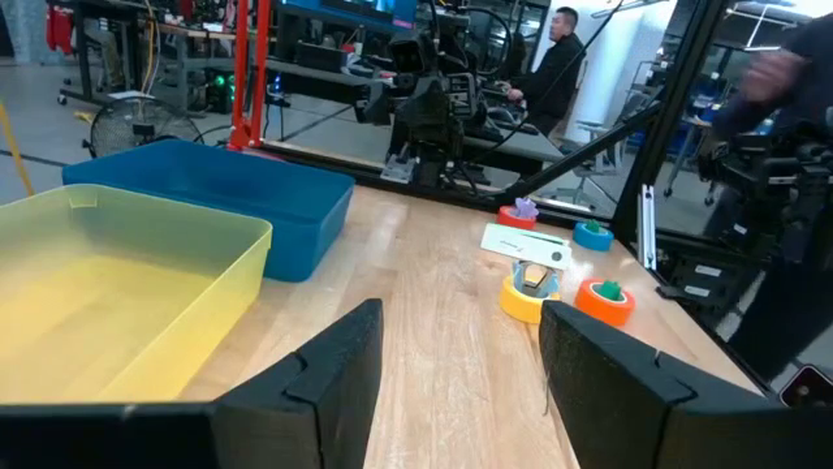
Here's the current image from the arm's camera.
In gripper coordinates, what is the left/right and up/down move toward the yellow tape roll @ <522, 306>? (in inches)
It's 3.8in right and 6.3in down in the gripper's frame.
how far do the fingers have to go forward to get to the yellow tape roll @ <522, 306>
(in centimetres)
29.2cm from the fingertips.
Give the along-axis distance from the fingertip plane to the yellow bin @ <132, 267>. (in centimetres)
25.9cm in the pointing direction.
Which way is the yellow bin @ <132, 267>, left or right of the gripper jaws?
left
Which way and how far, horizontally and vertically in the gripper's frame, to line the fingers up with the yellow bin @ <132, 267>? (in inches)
Aligning the claw with the yellow bin @ <132, 267> in the gripper frame takes 11.0in left and 4.0in down.
